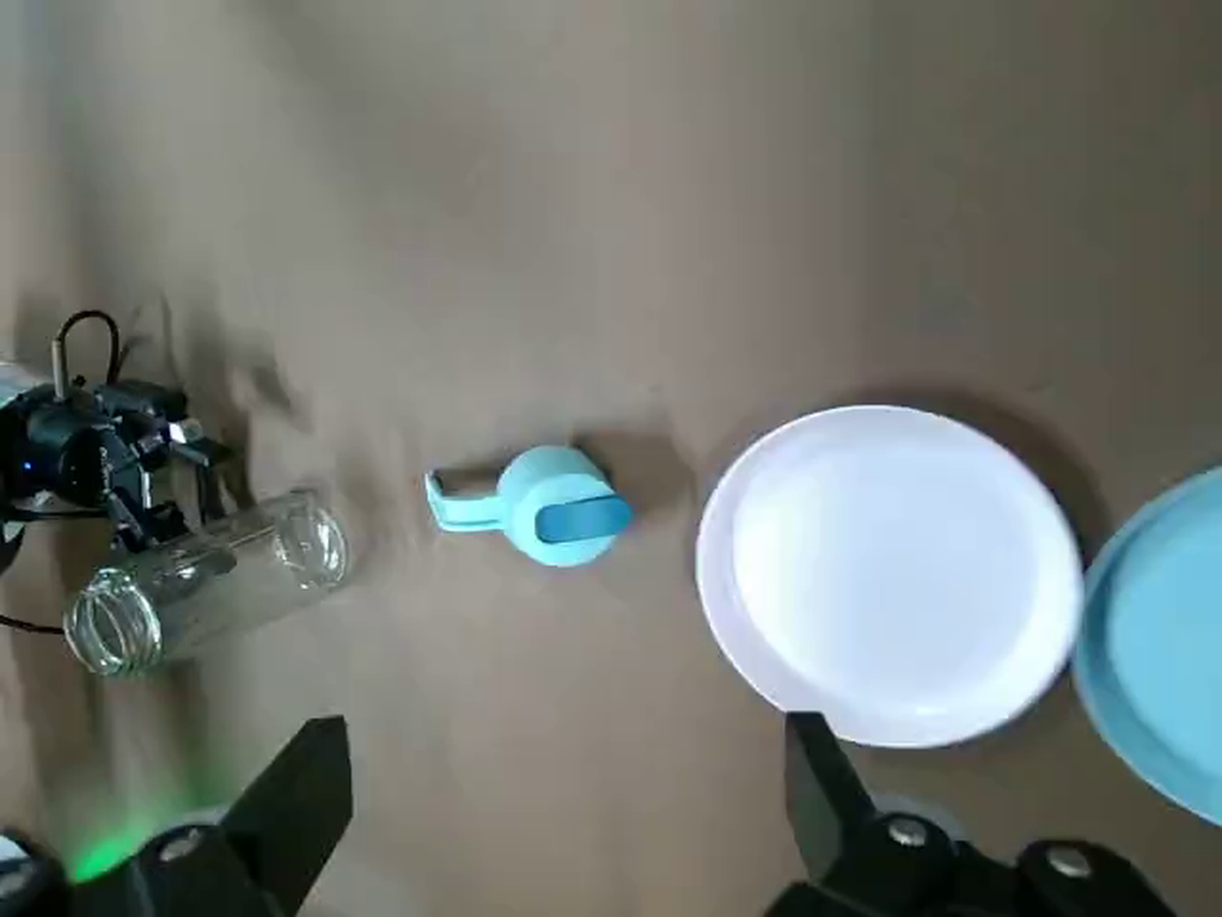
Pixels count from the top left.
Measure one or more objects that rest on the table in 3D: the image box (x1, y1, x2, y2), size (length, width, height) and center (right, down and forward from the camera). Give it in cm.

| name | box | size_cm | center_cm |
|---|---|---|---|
| light blue cup | [424, 445, 632, 567] | [11.9, 5.6, 7.0] | [-4.3, 1.9, 42.6] |

